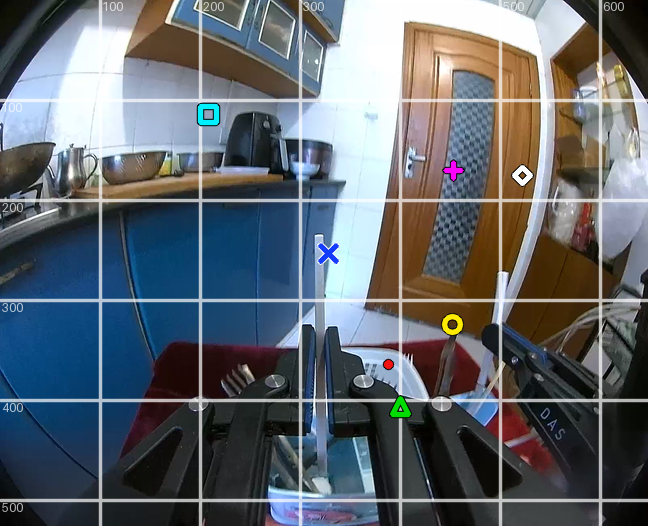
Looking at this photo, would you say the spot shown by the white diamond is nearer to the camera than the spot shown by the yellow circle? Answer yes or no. yes
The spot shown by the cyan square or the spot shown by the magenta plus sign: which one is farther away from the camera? the spot shown by the magenta plus sign
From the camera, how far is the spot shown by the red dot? 0.304 m
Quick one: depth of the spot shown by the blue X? 1.604 m
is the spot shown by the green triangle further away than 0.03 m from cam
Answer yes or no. yes
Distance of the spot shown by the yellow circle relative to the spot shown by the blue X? 0.952 m
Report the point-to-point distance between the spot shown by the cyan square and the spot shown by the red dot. 1.274 m
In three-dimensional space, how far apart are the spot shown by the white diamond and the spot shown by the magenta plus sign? 0.441 m
